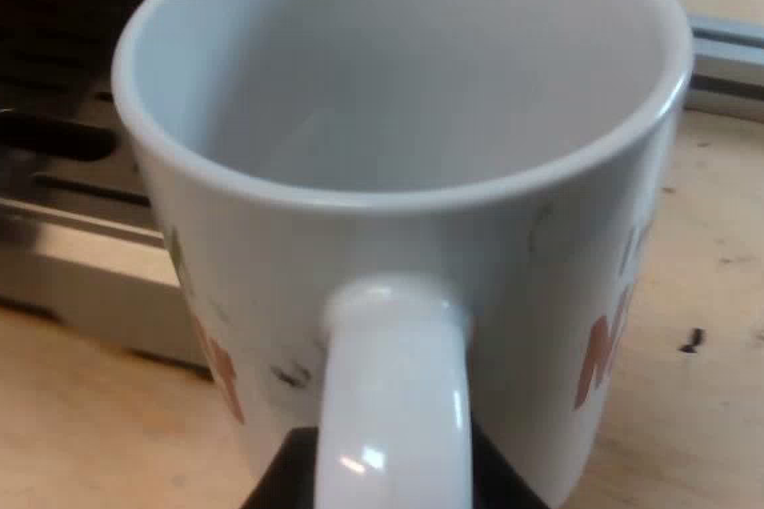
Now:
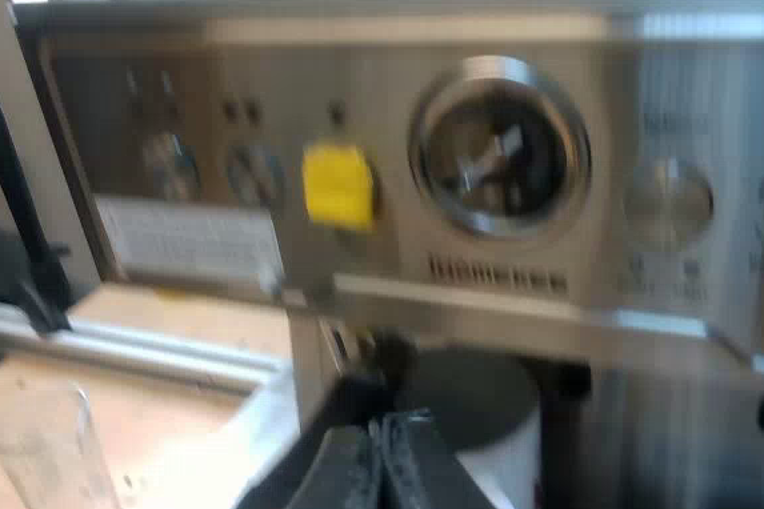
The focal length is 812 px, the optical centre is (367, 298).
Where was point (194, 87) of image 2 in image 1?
out of view
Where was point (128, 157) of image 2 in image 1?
out of view
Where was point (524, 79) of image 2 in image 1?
out of view
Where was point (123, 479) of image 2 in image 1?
out of view
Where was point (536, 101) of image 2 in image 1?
out of view
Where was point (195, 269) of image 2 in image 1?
out of view
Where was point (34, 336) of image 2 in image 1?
out of view
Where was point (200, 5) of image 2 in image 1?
out of view
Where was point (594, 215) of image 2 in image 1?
out of view
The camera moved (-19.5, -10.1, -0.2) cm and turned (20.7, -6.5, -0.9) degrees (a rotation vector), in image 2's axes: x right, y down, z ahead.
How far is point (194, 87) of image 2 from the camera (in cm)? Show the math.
Same point in image 1: out of view, so can't triangulate
Depth ≈ 23.4 cm
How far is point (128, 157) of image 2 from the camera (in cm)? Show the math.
Same point in image 1: out of view, so can't triangulate
Depth ≈ 25.7 cm
